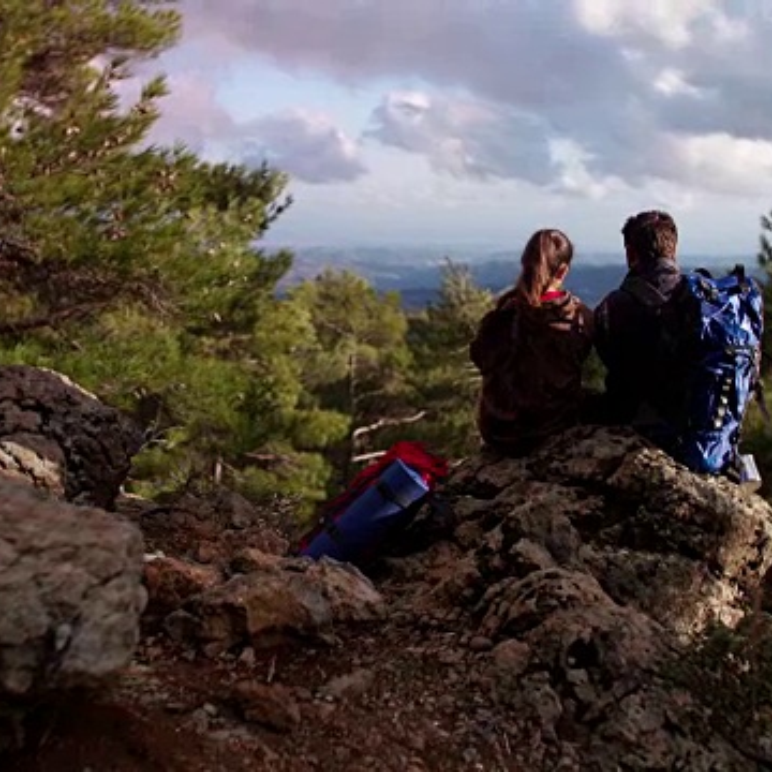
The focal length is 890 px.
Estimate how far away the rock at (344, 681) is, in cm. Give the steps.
Opposite edges: (322, 694), (375, 675)
Real span ~ 22.6 cm
Span in pixels = sqrt((375 - 322)**2 + (694 - 675)**2) = 56 px
Distance = focal length * real span / span in pixels = 890 * 22.6 / 56 = 359.2 cm
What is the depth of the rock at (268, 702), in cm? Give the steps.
Opposite edges: (228, 697), (300, 714)
Real span ~ 27.1 cm
Span in pixels = sqrt((300 - 228)**2 + (714 - 697)**2) = 74 px
Distance = focal length * real span / span in pixels = 890 * 27.1 / 74 = 325.9 cm
